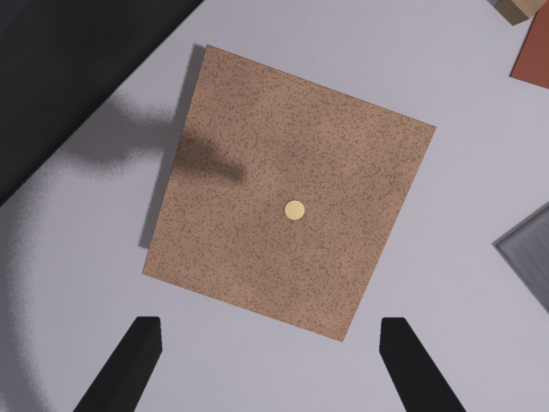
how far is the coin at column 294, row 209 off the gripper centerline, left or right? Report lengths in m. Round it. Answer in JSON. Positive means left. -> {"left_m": -0.02}
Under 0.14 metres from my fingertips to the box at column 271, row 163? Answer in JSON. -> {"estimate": false}
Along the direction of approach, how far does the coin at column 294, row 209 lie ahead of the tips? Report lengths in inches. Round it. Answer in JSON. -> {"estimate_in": 8}
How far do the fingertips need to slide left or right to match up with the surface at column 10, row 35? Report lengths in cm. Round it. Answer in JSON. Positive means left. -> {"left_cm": 16}
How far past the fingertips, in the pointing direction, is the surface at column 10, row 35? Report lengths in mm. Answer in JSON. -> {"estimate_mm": 129}
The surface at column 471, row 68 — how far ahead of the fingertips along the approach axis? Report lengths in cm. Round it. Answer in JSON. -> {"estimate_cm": 28}
